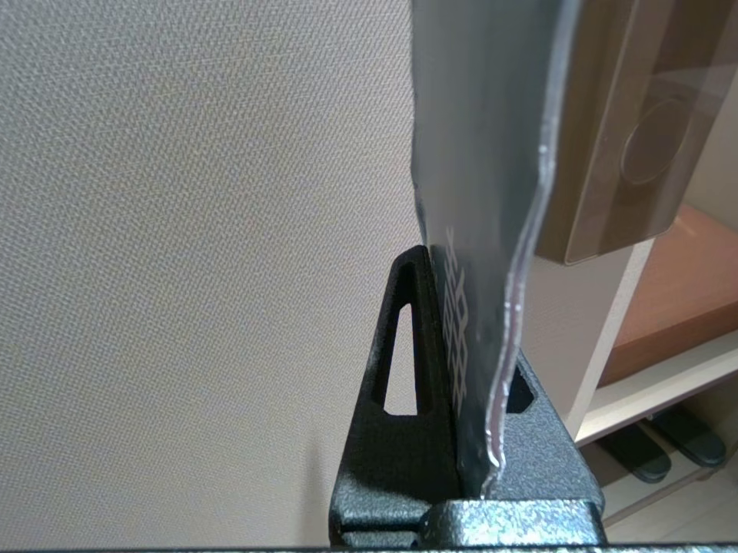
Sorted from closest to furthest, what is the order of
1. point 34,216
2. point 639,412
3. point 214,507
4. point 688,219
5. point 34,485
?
point 34,216, point 34,485, point 214,507, point 639,412, point 688,219

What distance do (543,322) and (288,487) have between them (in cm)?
15.8

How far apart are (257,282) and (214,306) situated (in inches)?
0.67

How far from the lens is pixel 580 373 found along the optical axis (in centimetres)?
32.2

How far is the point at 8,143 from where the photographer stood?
128mm

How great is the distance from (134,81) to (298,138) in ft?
0.152

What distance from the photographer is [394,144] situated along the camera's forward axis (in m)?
0.172

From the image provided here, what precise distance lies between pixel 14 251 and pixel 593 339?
11.39 inches

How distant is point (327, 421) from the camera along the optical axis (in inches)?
9.34

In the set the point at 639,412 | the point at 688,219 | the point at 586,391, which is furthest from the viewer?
the point at 688,219

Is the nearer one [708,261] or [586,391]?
[586,391]

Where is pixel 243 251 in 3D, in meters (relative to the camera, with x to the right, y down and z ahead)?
(-0.042, -0.008, 0.170)

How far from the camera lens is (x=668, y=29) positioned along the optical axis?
166 millimetres

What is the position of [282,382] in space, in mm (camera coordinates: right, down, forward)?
(-36, 44, 211)

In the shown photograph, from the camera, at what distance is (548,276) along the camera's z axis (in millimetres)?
249

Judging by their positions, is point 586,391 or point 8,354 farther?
point 586,391

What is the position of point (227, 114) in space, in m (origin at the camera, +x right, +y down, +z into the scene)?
(-0.040, -0.046, 0.145)

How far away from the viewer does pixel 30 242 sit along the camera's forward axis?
0.142 meters

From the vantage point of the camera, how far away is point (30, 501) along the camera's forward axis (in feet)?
0.623

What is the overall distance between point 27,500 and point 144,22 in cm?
17.4

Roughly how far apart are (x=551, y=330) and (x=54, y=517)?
0.809ft

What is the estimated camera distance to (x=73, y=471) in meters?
0.190

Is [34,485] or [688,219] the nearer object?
[34,485]
